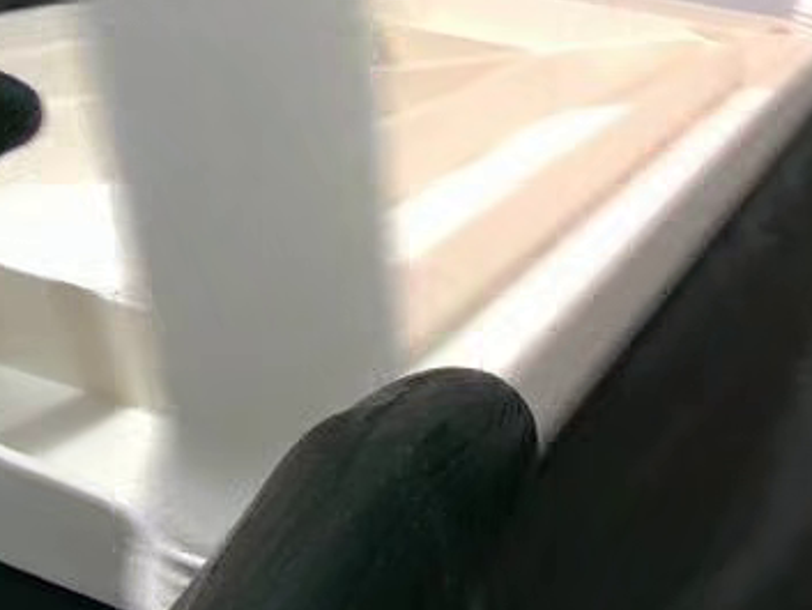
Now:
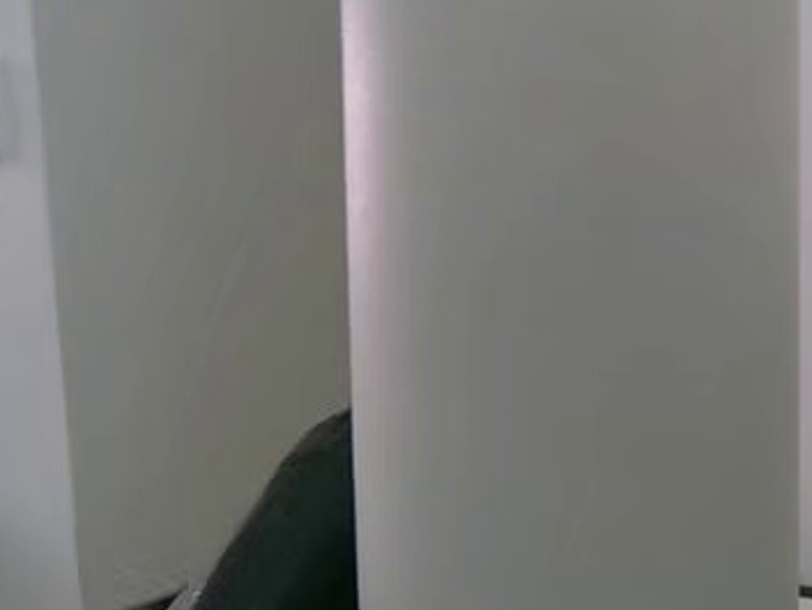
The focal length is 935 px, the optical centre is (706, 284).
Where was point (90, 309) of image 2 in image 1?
out of view
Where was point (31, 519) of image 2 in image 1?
out of view
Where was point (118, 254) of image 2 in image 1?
out of view
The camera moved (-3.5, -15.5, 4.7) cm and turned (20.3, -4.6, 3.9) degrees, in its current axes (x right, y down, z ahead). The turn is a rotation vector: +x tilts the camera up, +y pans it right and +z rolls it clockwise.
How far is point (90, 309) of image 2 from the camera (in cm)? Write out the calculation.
Match in image 1: out of view, so can't triangulate
Estimated depth ≈ 88.1 cm
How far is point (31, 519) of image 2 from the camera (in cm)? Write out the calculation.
Match in image 1: out of view, so can't triangulate
Estimated depth ≈ 90.6 cm
